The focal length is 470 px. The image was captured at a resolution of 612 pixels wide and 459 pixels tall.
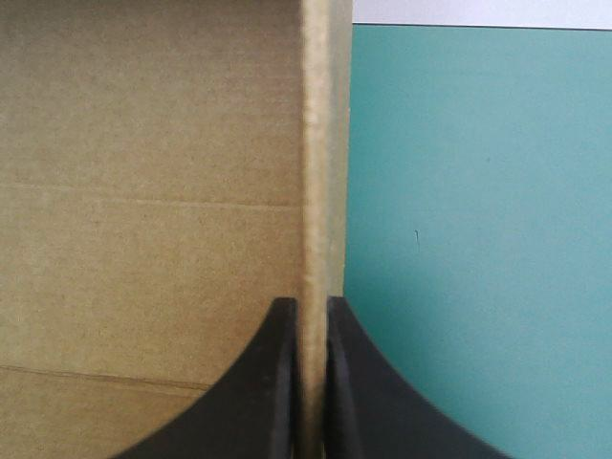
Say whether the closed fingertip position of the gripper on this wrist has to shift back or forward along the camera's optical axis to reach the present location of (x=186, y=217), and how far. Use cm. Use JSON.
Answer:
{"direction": "forward", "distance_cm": 5.2}

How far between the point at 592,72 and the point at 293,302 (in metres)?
0.41

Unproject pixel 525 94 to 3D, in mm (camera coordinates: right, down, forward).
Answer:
(192, -99, 415)

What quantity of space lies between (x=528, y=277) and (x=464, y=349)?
7.4cm

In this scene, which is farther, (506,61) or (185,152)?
(506,61)

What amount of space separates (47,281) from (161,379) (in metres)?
0.06

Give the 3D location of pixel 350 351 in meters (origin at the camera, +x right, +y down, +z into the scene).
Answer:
(0.009, 0.028, 0.091)

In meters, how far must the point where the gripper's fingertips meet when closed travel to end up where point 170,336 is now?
0.08

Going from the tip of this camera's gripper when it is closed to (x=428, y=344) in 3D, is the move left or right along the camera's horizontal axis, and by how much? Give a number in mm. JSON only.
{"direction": "right", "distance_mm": 94}

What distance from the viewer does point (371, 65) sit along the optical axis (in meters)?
0.47

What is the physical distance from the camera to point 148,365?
180mm

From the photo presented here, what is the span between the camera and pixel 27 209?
0.18 metres

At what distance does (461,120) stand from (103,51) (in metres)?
0.33

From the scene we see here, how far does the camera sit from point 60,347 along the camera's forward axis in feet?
0.60

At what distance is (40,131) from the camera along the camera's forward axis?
173mm

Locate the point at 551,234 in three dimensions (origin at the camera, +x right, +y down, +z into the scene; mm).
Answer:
(191, 21, 370)

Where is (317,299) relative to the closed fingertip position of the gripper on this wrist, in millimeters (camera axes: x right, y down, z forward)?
(1, -14, -28)

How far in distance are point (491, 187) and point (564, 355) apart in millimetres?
137

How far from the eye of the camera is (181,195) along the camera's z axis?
17.3 cm

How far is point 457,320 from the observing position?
367 millimetres

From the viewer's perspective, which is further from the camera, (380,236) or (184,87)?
(380,236)

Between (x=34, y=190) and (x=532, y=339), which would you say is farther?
(x=532, y=339)

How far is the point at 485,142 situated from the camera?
0.41m

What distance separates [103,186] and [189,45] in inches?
2.36

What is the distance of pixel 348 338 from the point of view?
96 mm
